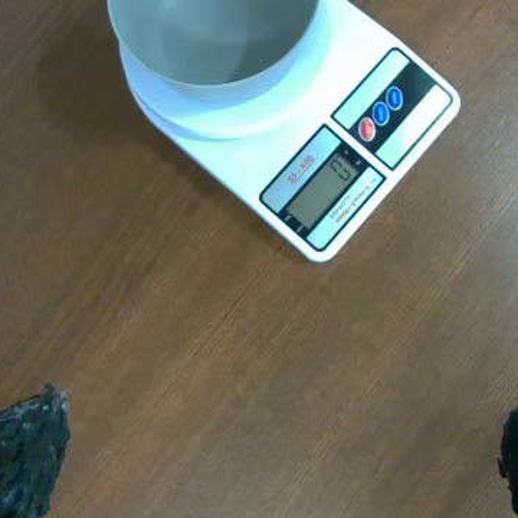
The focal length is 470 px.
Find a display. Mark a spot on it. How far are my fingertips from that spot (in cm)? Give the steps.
Where the fingertips would meet: pixel (288, 425), depth ≈ 9.5 cm
Display: pixel (338, 173), depth ≈ 30.8 cm
Forward = object depth - fingertip depth = 30.8 - 9.5 = 21.3 cm
Right of the fingertips ≈ 3.1 cm
Down from the fingertips ≈ -9.1 cm
Distance = √(forward² + right² + down²) = √(21.3² + 3.1² + (-9.1)²) = 23.4 cm
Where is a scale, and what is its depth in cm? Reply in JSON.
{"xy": [310, 148], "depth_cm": 30.8}
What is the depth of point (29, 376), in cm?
31.5
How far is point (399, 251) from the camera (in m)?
0.32
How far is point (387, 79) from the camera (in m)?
0.32
